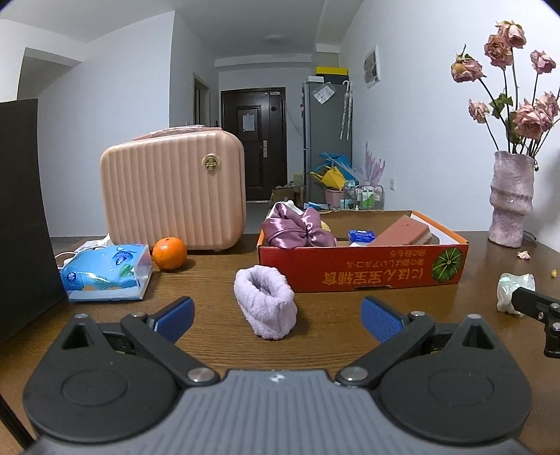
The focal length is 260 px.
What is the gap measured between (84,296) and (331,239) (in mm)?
386

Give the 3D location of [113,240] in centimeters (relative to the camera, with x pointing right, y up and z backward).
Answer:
(-36.1, -1.4, -49.2)

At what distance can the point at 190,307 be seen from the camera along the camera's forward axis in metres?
0.131

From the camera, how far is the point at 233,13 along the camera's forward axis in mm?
2278

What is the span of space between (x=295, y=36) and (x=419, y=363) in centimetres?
422.1

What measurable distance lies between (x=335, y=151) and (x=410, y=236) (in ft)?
9.114

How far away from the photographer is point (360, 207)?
78.60 inches

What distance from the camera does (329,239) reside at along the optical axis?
0.375 m

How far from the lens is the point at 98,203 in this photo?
2.634m

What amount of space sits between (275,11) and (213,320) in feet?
11.172

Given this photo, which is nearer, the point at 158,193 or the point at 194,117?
the point at 158,193

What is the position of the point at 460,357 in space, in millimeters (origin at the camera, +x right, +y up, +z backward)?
(53, -36, -57)

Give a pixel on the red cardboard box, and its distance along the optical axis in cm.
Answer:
[364, 270], 35.0 cm

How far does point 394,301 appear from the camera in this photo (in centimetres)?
33.2

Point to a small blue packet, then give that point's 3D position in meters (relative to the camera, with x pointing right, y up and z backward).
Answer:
(361, 235), at (0.168, -0.002, -0.520)

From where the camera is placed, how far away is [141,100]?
2.290 m

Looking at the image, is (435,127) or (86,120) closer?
(435,127)

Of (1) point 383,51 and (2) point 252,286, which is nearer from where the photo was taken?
(2) point 252,286

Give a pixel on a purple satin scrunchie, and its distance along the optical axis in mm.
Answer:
[298, 229], 353 mm

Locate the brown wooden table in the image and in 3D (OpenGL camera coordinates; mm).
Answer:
[210,280], at (-110, -74, -408)

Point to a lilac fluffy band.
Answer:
[266, 301]

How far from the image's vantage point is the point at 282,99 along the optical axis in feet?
14.219
